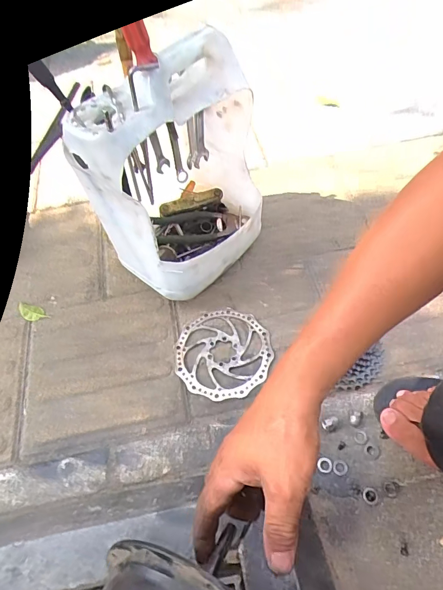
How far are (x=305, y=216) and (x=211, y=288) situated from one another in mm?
233

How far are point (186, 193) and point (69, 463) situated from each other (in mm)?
457

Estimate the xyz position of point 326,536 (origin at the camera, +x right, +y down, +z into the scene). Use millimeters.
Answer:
(129, 299, 490)

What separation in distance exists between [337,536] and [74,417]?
1.265ft

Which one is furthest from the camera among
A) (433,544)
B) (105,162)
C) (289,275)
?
(289,275)

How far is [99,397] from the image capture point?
59.0 centimetres

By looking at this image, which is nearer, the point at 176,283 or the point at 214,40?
the point at 214,40

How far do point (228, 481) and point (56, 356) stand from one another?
0.411 m

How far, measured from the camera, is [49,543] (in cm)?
45.8

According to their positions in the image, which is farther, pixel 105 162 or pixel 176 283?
pixel 176 283

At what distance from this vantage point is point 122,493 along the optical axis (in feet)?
1.694

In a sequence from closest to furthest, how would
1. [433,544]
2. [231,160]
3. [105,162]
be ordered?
1. [105,162]
2. [433,544]
3. [231,160]

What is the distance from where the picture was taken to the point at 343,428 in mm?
553

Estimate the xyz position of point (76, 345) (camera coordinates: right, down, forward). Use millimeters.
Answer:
(-234, 82, 638)

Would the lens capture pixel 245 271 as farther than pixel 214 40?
Yes

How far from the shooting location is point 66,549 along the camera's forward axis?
454 millimetres

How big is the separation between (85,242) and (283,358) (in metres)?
0.541

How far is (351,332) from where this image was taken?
310 millimetres

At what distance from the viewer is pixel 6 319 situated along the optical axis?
0.664 m

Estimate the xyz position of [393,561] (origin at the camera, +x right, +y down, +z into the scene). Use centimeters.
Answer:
(20.4, 31.6, 47.1)

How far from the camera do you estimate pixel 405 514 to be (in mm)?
493

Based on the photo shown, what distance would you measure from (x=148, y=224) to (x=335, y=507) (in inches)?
17.15

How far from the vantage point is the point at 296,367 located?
12.38 inches
